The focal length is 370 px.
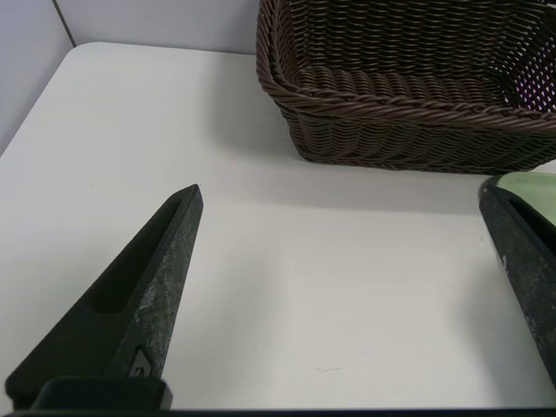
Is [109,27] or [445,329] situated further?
[109,27]

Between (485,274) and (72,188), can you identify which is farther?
(72,188)

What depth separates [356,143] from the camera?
0.30 meters

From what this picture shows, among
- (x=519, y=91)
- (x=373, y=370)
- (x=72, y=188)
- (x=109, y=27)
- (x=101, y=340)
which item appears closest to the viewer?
(x=101, y=340)

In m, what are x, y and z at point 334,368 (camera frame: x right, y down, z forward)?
(0.038, 0.105, 0.243)

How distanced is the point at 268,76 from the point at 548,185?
0.920 feet

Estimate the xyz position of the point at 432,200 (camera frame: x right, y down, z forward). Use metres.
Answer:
(0.137, -0.007, 0.321)

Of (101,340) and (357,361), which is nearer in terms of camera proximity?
(101,340)

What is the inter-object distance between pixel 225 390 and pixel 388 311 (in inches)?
4.83

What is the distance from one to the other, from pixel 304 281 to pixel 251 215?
71 millimetres

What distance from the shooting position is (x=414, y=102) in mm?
243

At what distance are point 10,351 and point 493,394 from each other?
311 millimetres

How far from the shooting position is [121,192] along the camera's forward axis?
31.8 centimetres

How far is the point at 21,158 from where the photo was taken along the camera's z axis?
0.34m

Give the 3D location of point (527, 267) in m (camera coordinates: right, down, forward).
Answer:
(0.062, 0.015, 0.088)

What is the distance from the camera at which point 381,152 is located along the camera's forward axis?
313 millimetres

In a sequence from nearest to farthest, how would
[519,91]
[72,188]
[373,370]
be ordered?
[373,370] < [72,188] < [519,91]

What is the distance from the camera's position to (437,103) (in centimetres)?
24.3

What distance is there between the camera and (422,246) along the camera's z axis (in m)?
0.29

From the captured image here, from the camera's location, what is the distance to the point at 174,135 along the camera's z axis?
1.173 feet

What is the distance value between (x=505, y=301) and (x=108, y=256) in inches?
11.83

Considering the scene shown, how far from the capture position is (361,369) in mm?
243

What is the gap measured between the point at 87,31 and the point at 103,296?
0.45 meters
